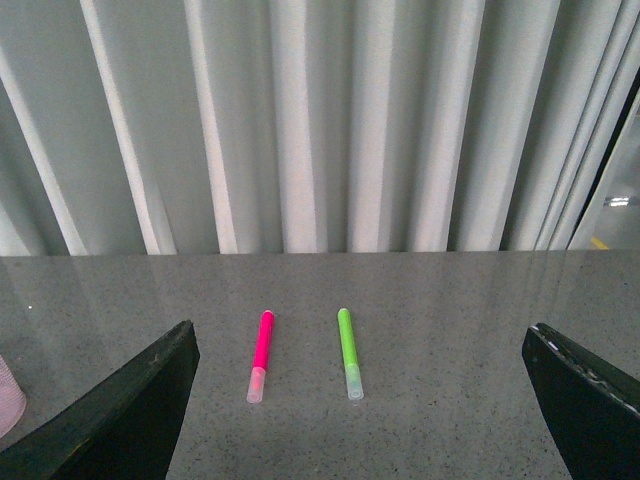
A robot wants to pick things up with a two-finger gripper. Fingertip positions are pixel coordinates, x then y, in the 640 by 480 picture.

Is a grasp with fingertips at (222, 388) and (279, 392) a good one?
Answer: No

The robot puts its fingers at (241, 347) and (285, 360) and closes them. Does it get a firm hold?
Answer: Yes

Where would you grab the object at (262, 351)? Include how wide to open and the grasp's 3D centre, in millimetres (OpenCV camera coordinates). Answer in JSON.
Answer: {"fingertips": [[247, 354], [279, 354]], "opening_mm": 37, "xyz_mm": [-67, 128, 466]}

